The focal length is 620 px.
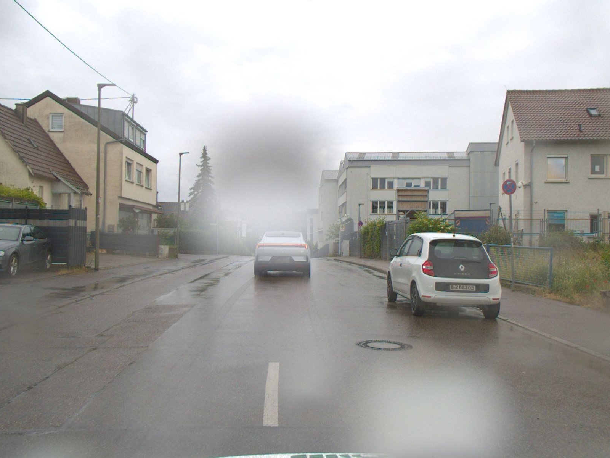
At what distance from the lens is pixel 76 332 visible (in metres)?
9.26

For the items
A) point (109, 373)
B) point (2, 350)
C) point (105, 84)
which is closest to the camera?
point (109, 373)

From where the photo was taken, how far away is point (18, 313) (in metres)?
10.8

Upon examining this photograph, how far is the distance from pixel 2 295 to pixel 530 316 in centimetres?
1088

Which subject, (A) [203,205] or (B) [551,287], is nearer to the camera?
(B) [551,287]

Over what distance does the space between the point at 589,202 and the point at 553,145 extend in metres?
3.84

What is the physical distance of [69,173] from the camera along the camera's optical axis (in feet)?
119

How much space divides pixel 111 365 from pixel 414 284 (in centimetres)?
668

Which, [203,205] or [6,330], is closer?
[6,330]

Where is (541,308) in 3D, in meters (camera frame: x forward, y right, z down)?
(12.45, 4.80, 1.53)

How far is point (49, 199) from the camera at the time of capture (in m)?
32.5

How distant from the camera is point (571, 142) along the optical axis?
36.6 m

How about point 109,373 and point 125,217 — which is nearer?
point 109,373

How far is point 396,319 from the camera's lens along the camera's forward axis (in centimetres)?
1113

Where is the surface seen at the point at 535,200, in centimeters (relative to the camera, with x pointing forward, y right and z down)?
(3691, 1385, -165)

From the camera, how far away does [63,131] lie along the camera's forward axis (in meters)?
37.8

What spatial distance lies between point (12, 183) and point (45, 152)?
4.94 metres

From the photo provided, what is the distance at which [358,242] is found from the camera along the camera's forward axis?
5341 cm

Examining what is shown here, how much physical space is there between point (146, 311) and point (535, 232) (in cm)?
3047

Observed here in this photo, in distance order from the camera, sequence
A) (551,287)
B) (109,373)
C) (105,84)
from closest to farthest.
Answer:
(109,373) → (551,287) → (105,84)

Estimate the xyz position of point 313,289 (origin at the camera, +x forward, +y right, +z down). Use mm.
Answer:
(15862, 225, 1482)

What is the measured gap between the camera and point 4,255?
52.9 ft

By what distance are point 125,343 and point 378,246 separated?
33.9 metres
